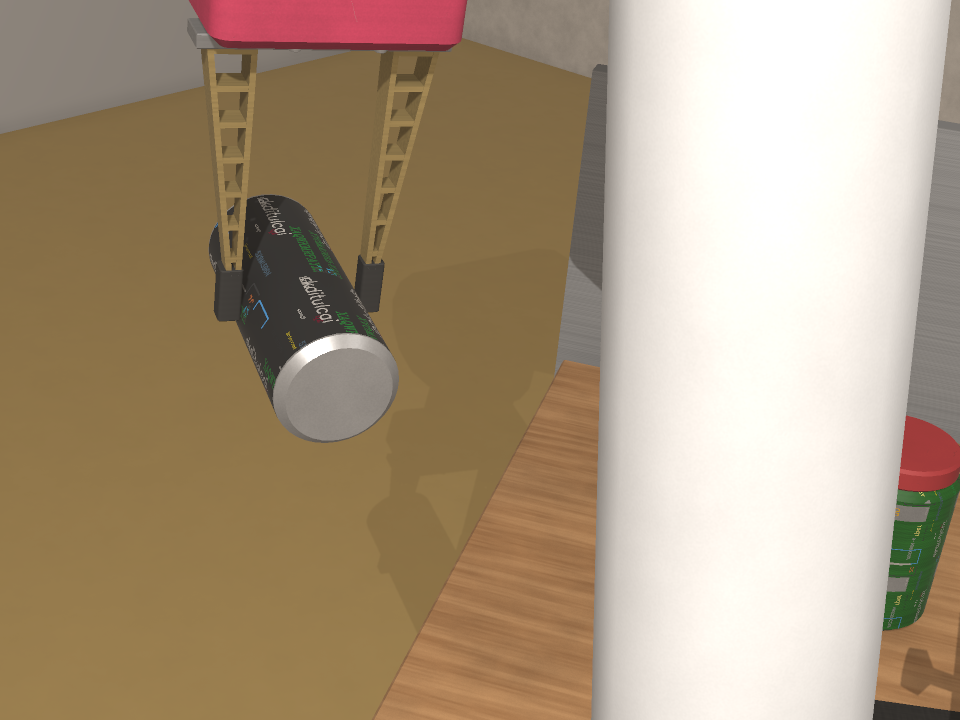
Prompt: What distance is the can at (x=308, y=326) from the camera at?
Response: Looking through the camera, the can at (x=308, y=326) is about 0.56 m away.

Prompt: What's nearer the camera in this picture, pixel (x=153, y=664) or pixel (x=620, y=442)?
Response: Comparing how far pixel (x=153, y=664) and pixel (x=620, y=442) are from the camera, the nearer is pixel (x=620, y=442).

Prompt: So is pixel (x=924, y=481) further from the camera than 0.5 m, would you say?
Response: Yes.

Prompt: Distance of pixel (x=119, y=452) relative to the can at (x=308, y=326)?
Response: A straight line from the can at (x=308, y=326) to pixel (x=119, y=452) would be 1.75 m long.

Prompt: What's the camera depth reading for pixel (x=394, y=307)?
Response: The distance from the camera to pixel (x=394, y=307) is 2.77 m.

